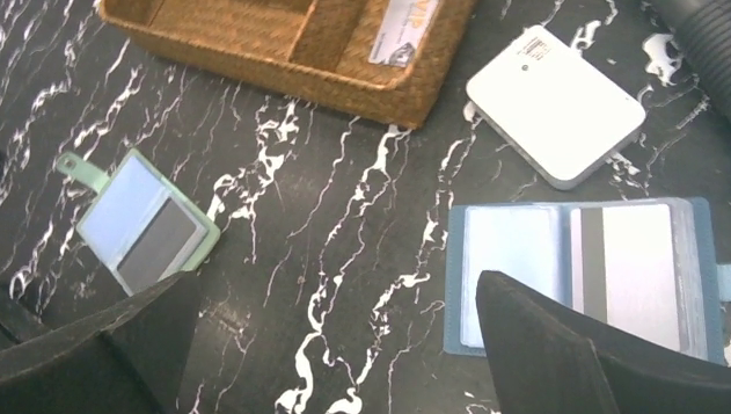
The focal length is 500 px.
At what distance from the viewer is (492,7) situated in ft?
1.334

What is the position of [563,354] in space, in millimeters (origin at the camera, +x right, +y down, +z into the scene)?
(36, 27, 91)

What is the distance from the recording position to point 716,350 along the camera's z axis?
11.26 inches

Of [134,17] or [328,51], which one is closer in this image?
[328,51]

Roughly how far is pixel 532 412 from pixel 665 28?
1.125 feet

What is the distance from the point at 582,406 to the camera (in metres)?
0.085

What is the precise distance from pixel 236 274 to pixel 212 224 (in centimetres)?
5.3

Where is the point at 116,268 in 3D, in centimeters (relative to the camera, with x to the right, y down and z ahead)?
(-23.6, 5.8, 46.2)

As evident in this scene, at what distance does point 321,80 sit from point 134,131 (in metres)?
0.252

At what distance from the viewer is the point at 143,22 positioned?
0.541 m

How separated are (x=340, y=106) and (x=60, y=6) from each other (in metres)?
0.473

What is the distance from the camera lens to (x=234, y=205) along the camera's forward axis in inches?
17.44

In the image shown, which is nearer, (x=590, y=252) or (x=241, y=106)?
(x=590, y=252)

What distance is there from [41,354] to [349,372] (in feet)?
0.991

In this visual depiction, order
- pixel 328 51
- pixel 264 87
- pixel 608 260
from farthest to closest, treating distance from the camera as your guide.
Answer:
1. pixel 264 87
2. pixel 328 51
3. pixel 608 260

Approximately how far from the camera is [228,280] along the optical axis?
42.4 cm

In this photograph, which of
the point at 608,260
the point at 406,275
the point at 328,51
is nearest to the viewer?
the point at 608,260

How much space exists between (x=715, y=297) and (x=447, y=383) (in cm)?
16.6

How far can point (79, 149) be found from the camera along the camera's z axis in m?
0.541

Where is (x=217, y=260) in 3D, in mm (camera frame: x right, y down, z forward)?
(-130, 47, 434)

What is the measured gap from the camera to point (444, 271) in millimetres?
360

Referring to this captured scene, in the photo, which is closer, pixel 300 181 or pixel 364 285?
pixel 364 285

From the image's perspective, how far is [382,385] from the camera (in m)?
0.353
